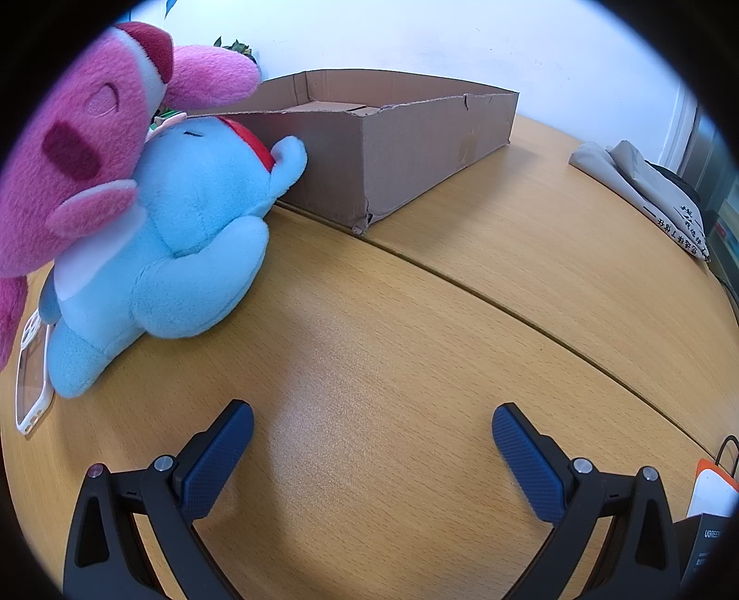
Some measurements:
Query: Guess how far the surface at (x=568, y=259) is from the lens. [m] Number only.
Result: 0.179
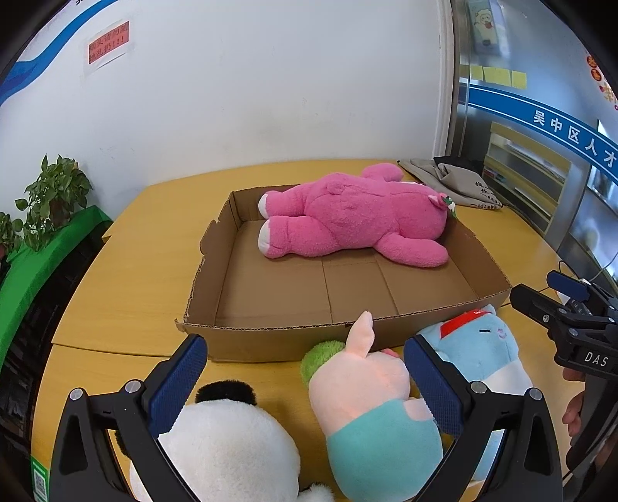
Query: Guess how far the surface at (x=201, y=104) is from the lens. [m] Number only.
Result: 0.669
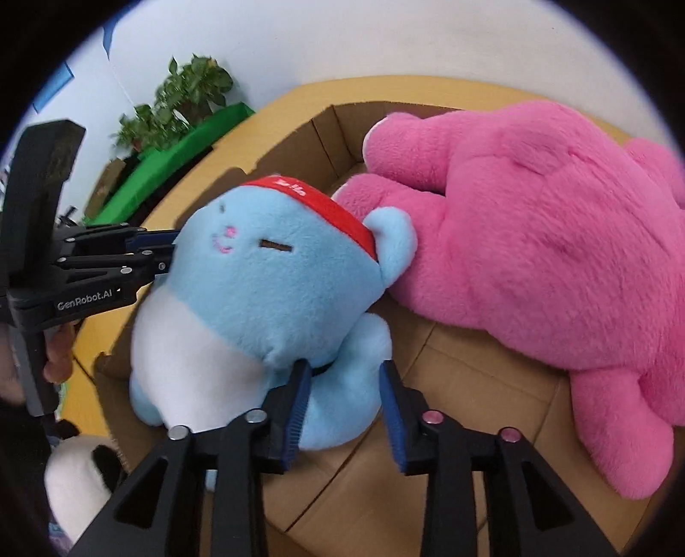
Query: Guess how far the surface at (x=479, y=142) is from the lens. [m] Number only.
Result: 0.098
